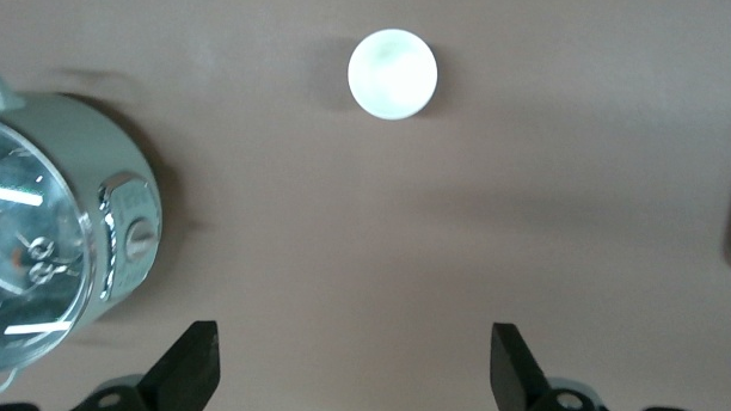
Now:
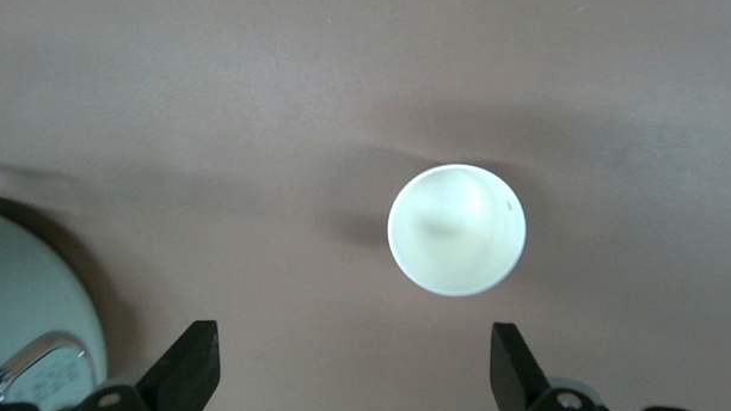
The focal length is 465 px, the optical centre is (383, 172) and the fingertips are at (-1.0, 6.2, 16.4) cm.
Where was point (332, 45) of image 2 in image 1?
out of view
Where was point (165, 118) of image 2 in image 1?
[190, 27]
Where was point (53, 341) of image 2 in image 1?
[127, 174]
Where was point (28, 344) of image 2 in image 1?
[115, 173]
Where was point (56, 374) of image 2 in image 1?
[135, 195]
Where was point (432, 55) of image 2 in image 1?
out of view
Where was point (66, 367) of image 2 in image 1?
[140, 192]
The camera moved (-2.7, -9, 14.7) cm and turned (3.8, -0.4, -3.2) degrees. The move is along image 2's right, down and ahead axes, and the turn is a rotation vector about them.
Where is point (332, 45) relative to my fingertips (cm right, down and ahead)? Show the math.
Match in image 1: out of view, so can't triangulate
Estimated depth ≈ 33.6 cm
Right of the camera = (x − centre x) × depth ÷ focal length = (332 − 383) × 33.6 ÷ 465 = -3.7 cm
Down from the camera = (y − centre y) × depth ÷ focal length = (45 − 172) × 33.6 ÷ 465 = -9.2 cm
From the fingertips = (right, down, depth) − fingertips = (-3.7, -9.2, 33.6) − (-1.0, 6.2, 16.4) = (-2.7, -15.4, 17.2) cm
Between the fingers? no
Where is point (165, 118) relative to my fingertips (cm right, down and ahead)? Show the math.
Match in image 1: (190, 27)
Lens distortion: small
Without the rotation = (190, 27) rotated by (-3.8, 0.4, 3.2) degrees = (205, 50)
Shift in y = 50 − 118 = -68 px
Pixels from centre = 50 − 172 = -122 px
Depth = (focal length × move down − pixels from centre × move ahead) ÷ shift = (465 × (-9) − (-122) × 14.7) ÷ (-68) = (-4185 − (-1793.4)) ÷ (-68) = -2391.6 ÷ (-68) = 35.2 cm
Right of the camera = (x − centre x) × depth ÷ focal length = (165 − 383) × 35.2 ÷ 465 = -16.5 cm
Down from the camera = (y − centre y) × depth ÷ focal length = (118 − 172) × 35.2 ÷ 465 = -4.1 cm
From the fingertips = (right, down, depth) − fingertips = (-16.5, -4.1, 35.2) − (-1.0, 6.2, 16.4) = (-15.5, -10.3, 18.8) cm
Between the fingers? no
